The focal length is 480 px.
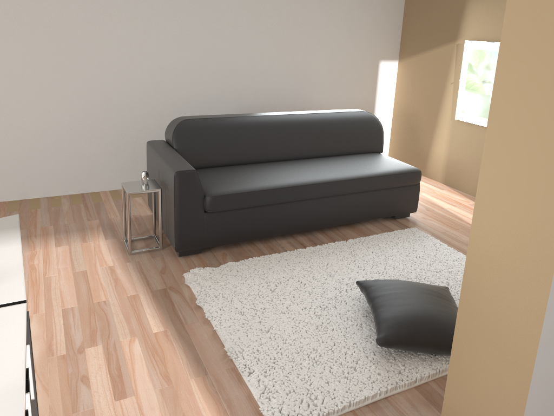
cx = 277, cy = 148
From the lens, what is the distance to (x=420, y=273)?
3.23m

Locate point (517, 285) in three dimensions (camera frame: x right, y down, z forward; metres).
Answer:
(0.62, 0.35, 1.23)

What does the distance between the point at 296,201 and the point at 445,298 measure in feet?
4.41

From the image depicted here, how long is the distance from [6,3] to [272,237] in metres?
2.88

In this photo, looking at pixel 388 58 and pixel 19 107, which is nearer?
pixel 19 107

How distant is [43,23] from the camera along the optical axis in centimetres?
403

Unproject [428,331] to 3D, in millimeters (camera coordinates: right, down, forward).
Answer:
(756, 913, 2381)

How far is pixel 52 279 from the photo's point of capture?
9.91 feet

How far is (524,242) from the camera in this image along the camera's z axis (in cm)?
120

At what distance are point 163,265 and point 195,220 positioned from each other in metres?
0.37

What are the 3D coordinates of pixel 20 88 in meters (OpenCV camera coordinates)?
(-2.20, -0.52, 4.07)

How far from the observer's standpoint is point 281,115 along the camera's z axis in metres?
4.30

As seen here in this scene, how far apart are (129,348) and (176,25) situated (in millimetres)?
3042

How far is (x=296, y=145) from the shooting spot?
4.23m

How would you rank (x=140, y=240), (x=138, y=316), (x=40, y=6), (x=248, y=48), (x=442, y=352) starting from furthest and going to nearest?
(x=248, y=48)
(x=40, y=6)
(x=140, y=240)
(x=138, y=316)
(x=442, y=352)

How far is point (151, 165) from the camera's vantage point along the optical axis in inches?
151

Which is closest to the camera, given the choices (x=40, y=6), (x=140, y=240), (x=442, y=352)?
(x=442, y=352)

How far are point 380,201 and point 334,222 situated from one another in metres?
0.46

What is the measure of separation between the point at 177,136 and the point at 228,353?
1.90 m

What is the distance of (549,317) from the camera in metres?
1.18

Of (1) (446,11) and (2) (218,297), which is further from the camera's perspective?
(1) (446,11)

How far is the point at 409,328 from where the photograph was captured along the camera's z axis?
93.9 inches

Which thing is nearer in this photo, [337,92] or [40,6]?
[40,6]
